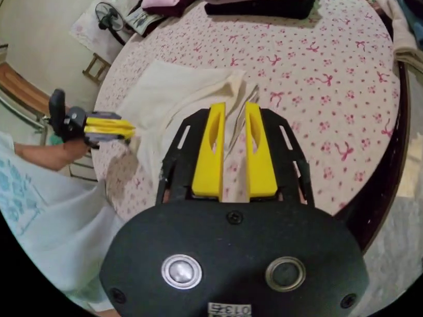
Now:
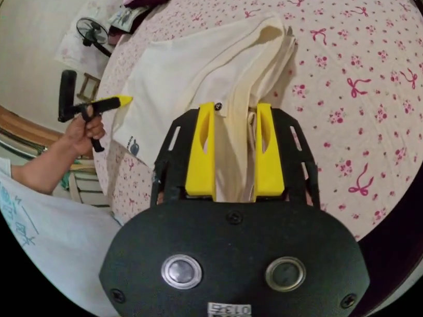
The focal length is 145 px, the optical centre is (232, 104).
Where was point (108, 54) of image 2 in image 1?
[121, 43]
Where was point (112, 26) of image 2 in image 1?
[127, 24]
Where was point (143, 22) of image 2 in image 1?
[156, 28]
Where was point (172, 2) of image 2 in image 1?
[183, 19]
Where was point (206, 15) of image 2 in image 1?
[204, 49]
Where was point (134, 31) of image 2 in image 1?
[147, 35]
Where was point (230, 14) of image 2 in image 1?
[221, 56]
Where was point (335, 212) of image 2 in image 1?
hidden
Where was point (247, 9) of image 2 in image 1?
[235, 55]
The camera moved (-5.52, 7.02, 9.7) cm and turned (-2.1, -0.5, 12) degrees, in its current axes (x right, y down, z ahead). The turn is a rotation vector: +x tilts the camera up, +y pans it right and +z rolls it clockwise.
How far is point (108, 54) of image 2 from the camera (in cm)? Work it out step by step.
Same point in image 1: (121, 43)
Lens distortion: too large to triangulate
Estimated depth ≈ 146.9 cm
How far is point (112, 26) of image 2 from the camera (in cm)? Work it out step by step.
Same point in image 1: (127, 24)
Lens distortion: too large to triangulate
Estimated depth ≈ 65.6 cm
